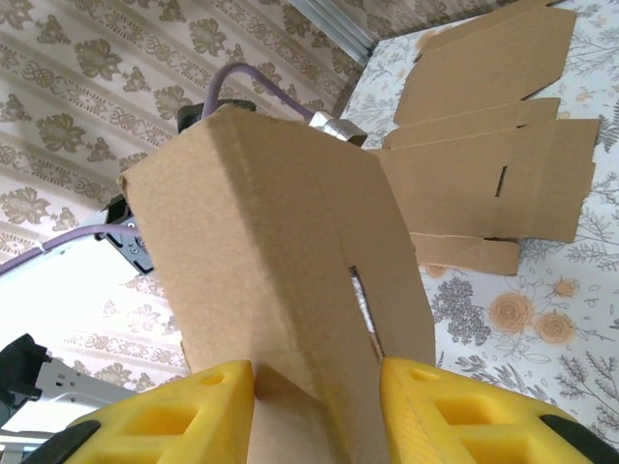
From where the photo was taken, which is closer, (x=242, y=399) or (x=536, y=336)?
(x=242, y=399)

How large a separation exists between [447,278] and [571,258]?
13.0cm

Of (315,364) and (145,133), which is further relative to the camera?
(145,133)

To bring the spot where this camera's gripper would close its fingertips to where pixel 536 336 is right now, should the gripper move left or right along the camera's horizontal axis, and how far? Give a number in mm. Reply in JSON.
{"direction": "right", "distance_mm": 206}

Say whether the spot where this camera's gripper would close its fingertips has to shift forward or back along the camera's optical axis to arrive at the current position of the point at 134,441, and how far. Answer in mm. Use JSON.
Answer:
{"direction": "back", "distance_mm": 34}

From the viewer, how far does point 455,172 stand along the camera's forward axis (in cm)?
48.5

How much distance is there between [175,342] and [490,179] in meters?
0.720

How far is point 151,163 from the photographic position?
0.098 m

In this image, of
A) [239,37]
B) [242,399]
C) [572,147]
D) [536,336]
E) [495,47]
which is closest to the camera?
[242,399]

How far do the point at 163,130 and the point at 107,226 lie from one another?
453 mm

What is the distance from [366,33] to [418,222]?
52.2cm

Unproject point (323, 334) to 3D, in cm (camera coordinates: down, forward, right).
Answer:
(2.6, 9.6, 0.3)

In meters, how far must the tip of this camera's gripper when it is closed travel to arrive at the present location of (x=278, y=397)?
0.012

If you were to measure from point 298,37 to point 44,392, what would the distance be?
0.745 meters

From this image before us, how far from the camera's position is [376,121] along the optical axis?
0.681m

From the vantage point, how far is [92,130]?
0.662 metres

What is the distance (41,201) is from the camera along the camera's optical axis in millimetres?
652

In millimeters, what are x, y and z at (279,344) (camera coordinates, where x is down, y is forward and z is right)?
(27, 91, -8)

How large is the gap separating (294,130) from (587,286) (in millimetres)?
334

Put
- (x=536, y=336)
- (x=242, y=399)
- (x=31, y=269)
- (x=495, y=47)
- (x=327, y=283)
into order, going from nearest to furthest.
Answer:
(x=242, y=399)
(x=327, y=283)
(x=31, y=269)
(x=536, y=336)
(x=495, y=47)

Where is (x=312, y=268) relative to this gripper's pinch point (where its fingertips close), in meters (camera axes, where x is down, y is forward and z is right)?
(-0.026, 0.011, -0.001)

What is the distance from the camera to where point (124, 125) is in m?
0.683

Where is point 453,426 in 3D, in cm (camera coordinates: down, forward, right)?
(3.2, 6.1, 2.3)

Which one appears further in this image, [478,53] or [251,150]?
[478,53]

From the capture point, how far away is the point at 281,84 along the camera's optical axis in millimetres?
799

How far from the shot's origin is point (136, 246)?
1.068 feet

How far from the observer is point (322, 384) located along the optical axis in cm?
9.1
